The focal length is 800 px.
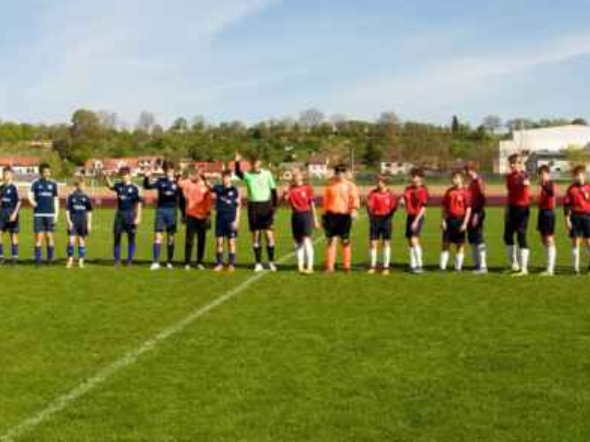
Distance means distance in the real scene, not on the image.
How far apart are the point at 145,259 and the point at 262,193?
4.12 m

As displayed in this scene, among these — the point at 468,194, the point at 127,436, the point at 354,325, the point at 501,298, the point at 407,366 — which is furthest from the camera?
the point at 468,194

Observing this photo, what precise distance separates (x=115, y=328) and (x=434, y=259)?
975 cm

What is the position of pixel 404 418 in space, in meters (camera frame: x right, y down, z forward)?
(0.82, 1.48, 6.00)

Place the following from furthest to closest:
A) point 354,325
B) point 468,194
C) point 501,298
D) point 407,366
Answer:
1. point 468,194
2. point 501,298
3. point 354,325
4. point 407,366

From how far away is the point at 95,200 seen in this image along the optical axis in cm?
5099

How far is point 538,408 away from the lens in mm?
6267

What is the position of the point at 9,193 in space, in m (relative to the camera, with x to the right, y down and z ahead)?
(-5.77, -0.56, 16.02)

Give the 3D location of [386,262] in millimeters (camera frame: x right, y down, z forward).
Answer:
(1708, 777, 15023)

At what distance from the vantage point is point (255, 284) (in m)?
13.3

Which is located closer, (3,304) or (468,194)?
(3,304)

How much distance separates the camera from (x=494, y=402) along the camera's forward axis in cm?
643

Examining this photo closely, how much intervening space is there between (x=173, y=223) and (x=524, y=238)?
22.0ft

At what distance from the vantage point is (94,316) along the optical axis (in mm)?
10315

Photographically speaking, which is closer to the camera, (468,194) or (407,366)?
(407,366)

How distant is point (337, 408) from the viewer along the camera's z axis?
6266 mm

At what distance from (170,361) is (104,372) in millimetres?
687

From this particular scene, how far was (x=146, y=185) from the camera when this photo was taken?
15.7 metres

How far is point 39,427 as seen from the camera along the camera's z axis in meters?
5.79

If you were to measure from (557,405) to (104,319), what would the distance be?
5.85 m

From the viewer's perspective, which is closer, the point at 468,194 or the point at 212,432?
the point at 212,432

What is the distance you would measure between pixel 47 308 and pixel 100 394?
4.59m

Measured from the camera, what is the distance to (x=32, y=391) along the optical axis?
6.72m
